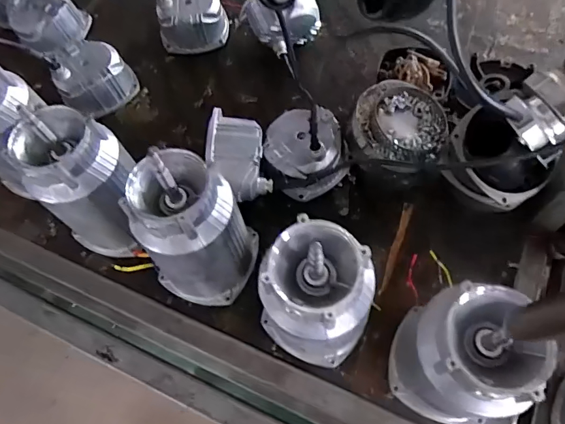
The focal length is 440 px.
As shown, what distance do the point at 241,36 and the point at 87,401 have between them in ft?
3.699

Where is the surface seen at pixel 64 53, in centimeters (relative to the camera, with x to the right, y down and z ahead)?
(-39.0, -28.4, 79.3)

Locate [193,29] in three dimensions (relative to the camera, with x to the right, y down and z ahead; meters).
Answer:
(-0.164, -0.339, 0.808)

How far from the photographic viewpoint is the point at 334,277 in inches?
17.31

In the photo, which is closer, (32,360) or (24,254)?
(24,254)

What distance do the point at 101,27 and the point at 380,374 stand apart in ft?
2.780

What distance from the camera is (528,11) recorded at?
0.839 m

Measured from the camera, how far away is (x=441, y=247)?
0.604 metres

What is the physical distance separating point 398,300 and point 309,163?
0.230 meters

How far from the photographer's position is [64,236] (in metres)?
0.707

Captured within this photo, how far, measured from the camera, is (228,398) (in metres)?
0.569

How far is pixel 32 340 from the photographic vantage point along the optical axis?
4.322 feet

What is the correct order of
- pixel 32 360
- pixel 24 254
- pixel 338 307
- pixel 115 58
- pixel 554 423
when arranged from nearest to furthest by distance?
pixel 338 307 → pixel 554 423 → pixel 24 254 → pixel 115 58 → pixel 32 360

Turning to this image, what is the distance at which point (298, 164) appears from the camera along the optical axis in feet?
2.109

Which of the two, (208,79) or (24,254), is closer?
(24,254)

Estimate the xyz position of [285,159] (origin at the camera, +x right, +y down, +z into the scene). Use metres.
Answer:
(0.005, -0.078, 0.645)

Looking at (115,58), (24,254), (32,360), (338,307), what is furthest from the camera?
(32,360)

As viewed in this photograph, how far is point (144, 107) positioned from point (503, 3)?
734mm

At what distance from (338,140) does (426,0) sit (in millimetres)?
303

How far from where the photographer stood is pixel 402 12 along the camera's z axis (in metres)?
0.359

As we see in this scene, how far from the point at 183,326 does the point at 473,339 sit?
0.389 m

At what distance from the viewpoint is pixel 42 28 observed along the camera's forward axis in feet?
2.765
